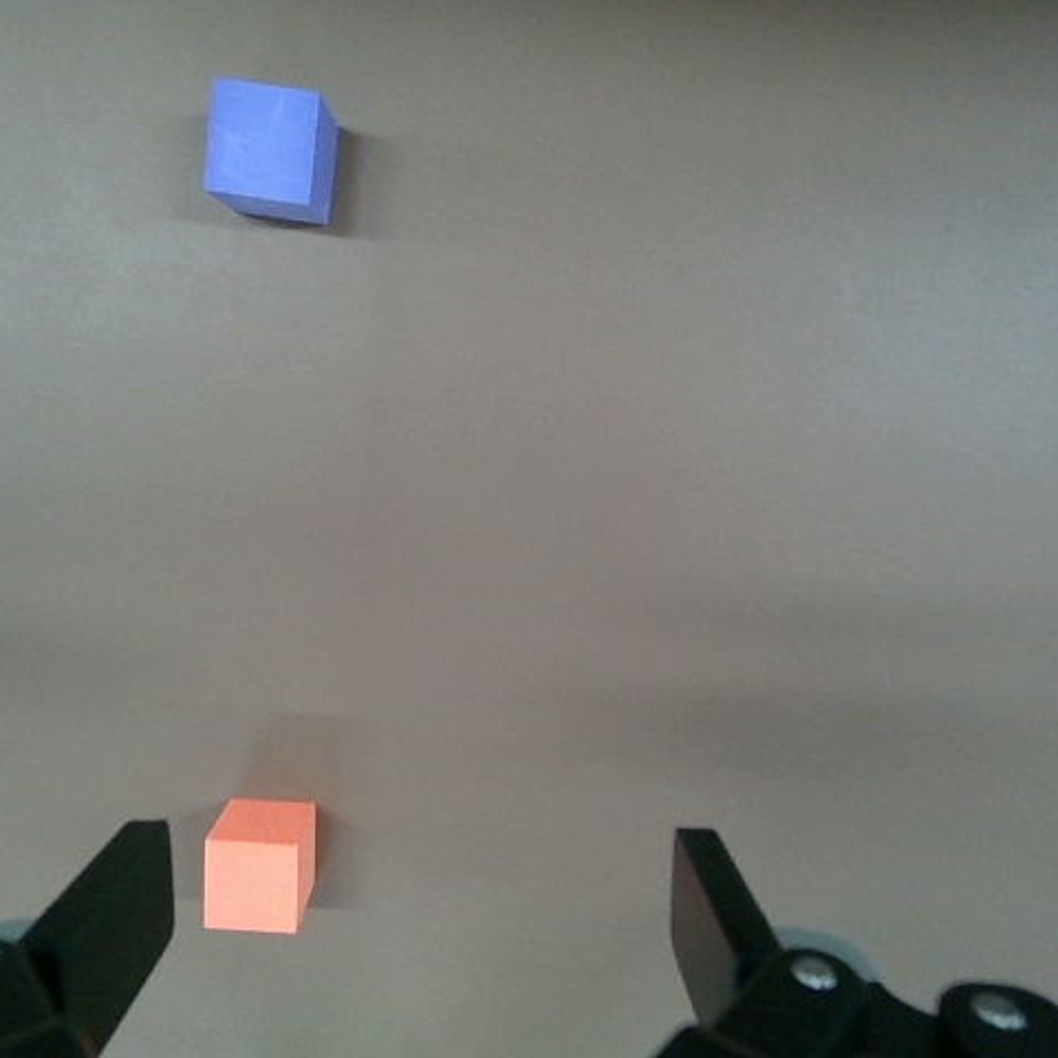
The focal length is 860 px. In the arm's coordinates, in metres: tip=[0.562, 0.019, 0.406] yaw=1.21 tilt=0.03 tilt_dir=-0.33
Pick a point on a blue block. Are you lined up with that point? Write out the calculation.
Blue block: pixel (272, 137)
Going straight down, the gripper lands at: (463, 532)
Offset right in the image ≈ -0.101 m
Offset up in the image ≈ 0.232 m
Image right, in the arm's axes = (cos(yaw), sin(yaw)) = (cos(1.21), sin(1.21)) = (0.353, 0.936)
Image up, in the arm's axes = (-sin(yaw), cos(yaw)) = (-0.936, 0.353)
Move = offset right · image right + offset up · image up = -0.101 · (0.353, 0.936) + 0.232 · (-0.936, 0.353) = (-0.253, -0.013) m
Target = tip + move = (0.562, 0.019) + (-0.253, -0.013) = (0.309, 0.006) m
Distance to move = √((-0.253)² + (-0.013)²) = 0.253 m
Lined up (within 0.02 m)? 0.253 ≥ 0.02, so no
